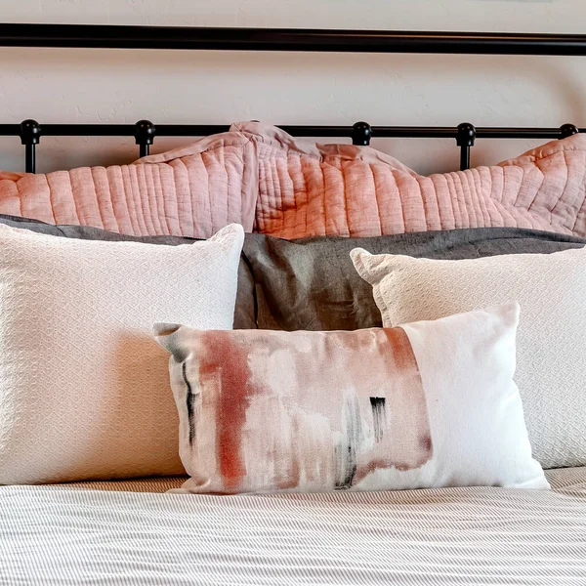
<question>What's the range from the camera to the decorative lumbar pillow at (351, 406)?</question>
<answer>1.59 m</answer>
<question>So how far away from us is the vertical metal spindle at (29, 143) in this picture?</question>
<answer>2.28 m</answer>
